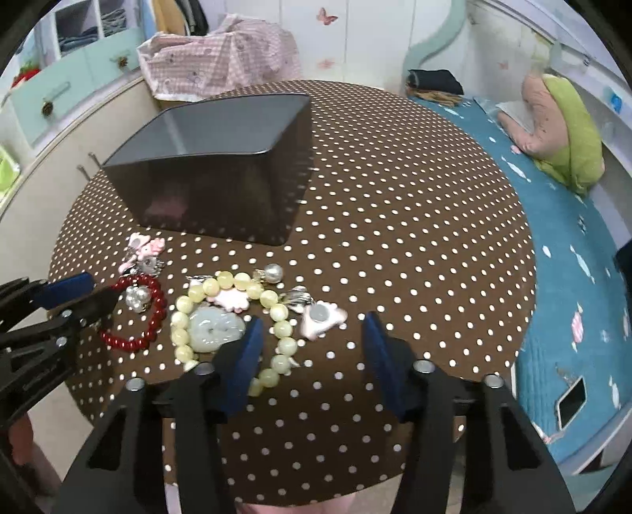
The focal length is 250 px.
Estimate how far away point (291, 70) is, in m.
1.046
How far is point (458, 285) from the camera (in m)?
0.136
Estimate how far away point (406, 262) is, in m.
0.147
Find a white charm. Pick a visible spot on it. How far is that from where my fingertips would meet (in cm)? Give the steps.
Where the fingertips would meet: at (313, 330), depth ≈ 12.9 cm
White charm: at (321, 316), depth ≈ 12.7 cm
Forward = object depth − fingertip depth = 12.7 − 12.9 = -0.2 cm
Right of the fingertips ≈ 0.4 cm
Down from the fingertips ≈ -0.8 cm
Straight-line distance = √(forward² + right² + down²) = √((-0.2)² + 0.4² + (-0.8)²) = 0.9 cm
